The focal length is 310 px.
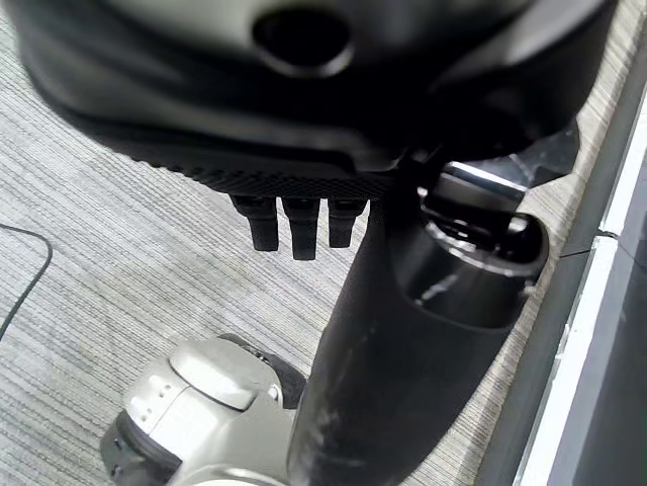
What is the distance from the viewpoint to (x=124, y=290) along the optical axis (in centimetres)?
49.7

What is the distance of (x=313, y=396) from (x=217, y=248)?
0.496m

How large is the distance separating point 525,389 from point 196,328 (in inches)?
27.35

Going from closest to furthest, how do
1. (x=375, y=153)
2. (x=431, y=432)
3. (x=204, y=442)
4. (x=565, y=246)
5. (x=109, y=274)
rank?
(x=375, y=153), (x=431, y=432), (x=204, y=442), (x=109, y=274), (x=565, y=246)

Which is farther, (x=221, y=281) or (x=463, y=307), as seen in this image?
(x=221, y=281)

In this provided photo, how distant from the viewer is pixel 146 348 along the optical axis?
496mm

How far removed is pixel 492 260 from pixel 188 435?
0.713 ft

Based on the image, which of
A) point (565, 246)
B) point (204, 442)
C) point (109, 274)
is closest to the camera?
point (204, 442)

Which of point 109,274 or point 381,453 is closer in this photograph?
point 381,453

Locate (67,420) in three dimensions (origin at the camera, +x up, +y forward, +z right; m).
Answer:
(-0.249, 0.456, -0.405)

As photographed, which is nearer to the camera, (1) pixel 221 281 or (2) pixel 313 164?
(2) pixel 313 164

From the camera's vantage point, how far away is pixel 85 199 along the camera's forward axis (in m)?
0.500

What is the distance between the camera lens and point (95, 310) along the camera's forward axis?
48.3 cm

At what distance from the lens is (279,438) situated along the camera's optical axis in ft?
0.670

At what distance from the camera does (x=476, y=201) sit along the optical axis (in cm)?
7.1

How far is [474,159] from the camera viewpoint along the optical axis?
0.067 metres

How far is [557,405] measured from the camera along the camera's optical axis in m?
0.560

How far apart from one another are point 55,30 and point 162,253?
0.540 m

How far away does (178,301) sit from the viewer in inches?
20.39

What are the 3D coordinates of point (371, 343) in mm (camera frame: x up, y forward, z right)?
(-24, 82, 9)

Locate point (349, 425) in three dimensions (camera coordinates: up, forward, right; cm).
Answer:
(-5.2, 9.4, 0.3)

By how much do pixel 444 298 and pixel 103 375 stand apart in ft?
1.933
